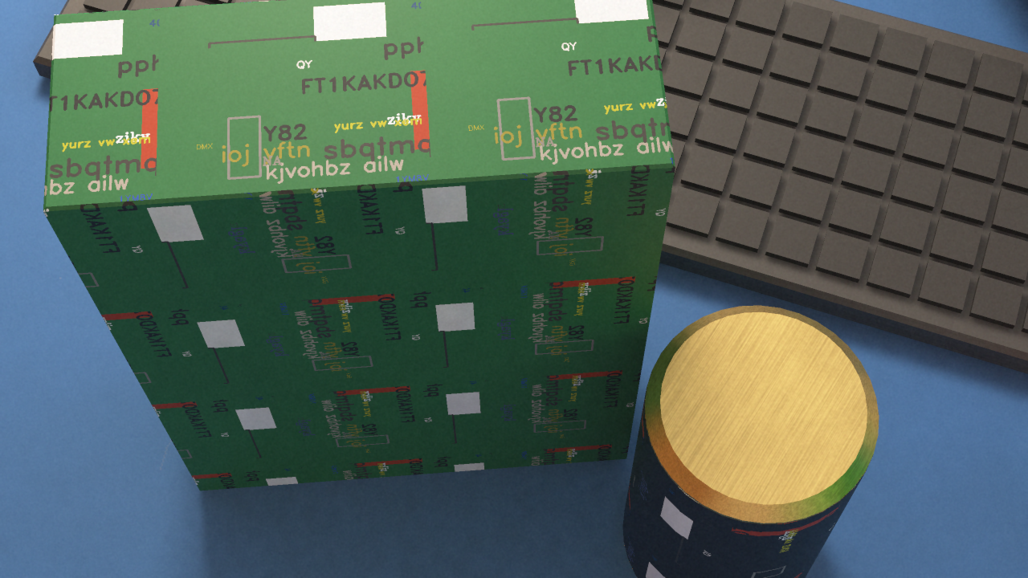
Query: Estimate, in the real 3D scene, the distance from the box located at [369, 225] to the spot at pixel [437, 524].
Result: ~19.0 cm
Query: The spot at pixel [437, 524] vs the box located at [369, 225]: is the first one farther from the camera? Reply YES or NO.
Result: YES
Query: how far is the can located at [747, 447] from the spot at pixel [22, 545] in real life
Result: ~26.6 cm
Query: Find the distance between the can located at [747, 447] and the camera.
Result: ~45.0 cm
